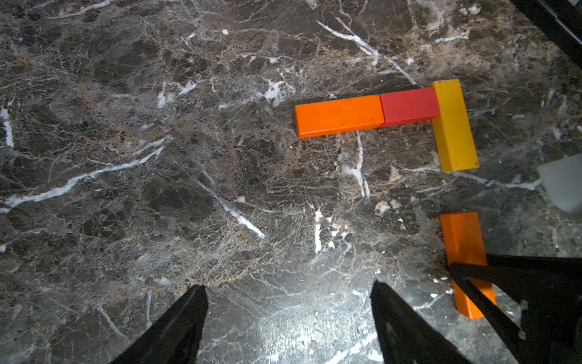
1. How far should the end effector advance along its axis to be level with the top orange bar at (338, 116)?
Approximately 147 millimeters.
2. Give me the side offset to the yellow bar at (454, 126), measured from the fingertips.
174 millimeters right.
3. Camera view: the top orange bar at (338, 116) left or right of the gripper?
Right.
